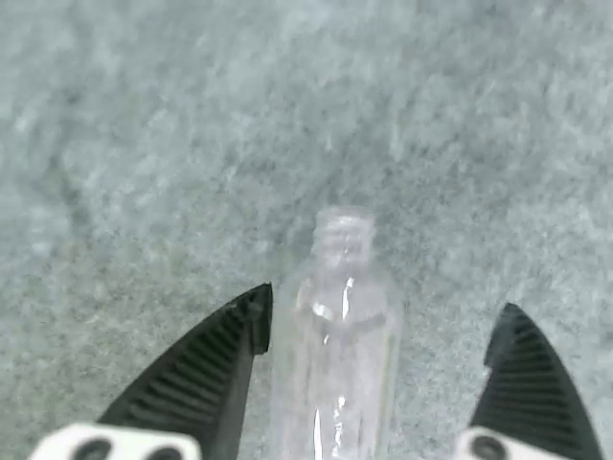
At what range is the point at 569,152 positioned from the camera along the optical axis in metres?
0.166

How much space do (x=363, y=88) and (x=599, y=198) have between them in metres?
0.108

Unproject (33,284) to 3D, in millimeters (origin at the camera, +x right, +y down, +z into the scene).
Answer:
(-94, 18, 144)

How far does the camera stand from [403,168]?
0.155 metres

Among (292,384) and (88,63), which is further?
(292,384)

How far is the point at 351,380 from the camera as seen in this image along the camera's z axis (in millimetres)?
163

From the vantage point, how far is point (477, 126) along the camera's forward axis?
156 mm

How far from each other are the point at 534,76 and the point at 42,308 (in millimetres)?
189

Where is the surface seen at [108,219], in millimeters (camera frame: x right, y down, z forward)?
(-68, -4, 142)

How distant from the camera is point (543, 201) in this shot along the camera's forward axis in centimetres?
17.0

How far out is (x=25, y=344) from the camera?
0.488 ft

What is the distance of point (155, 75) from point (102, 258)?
62 millimetres

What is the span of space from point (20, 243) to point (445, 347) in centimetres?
16.0

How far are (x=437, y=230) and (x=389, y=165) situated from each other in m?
0.032

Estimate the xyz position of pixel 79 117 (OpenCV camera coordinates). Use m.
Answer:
(-0.072, -0.035, 0.133)

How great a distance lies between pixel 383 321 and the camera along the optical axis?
0.533ft

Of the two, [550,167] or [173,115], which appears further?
[550,167]

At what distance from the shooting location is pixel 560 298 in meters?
0.183

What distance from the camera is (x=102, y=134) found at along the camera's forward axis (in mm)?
135

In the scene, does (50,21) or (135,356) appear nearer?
(50,21)

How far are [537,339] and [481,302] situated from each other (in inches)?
2.89
